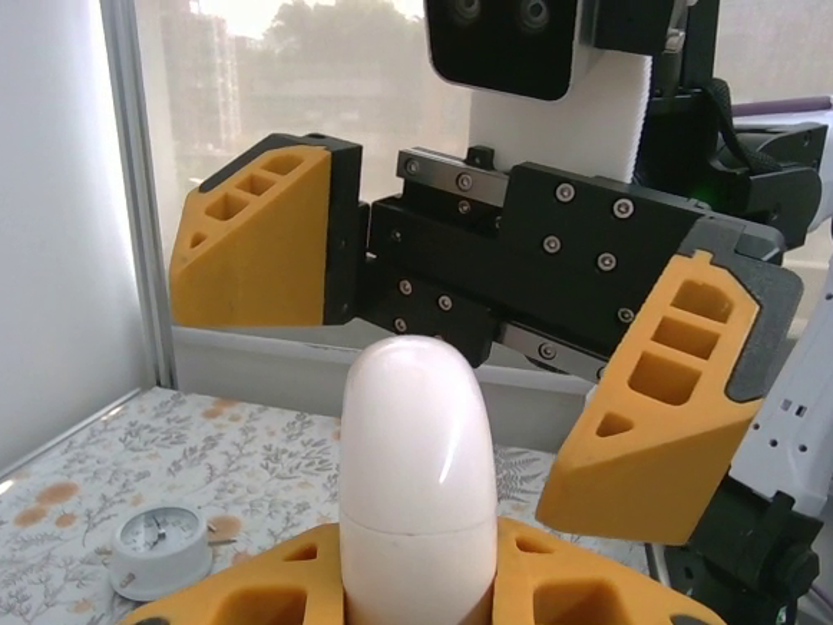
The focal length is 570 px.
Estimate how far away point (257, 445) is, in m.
0.733
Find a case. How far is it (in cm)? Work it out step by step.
Location: (419, 502)
Edge pixels: (339, 507), (496, 507)
Apparent size = 496 − 339 = 157 px
Physical size ≈ 1.9 cm
Distance from the camera = focal length × physical size ÷ apparent size = 570 × 1.9 ÷ 157 = 6.9 cm
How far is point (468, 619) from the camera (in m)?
0.066
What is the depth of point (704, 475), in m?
0.099
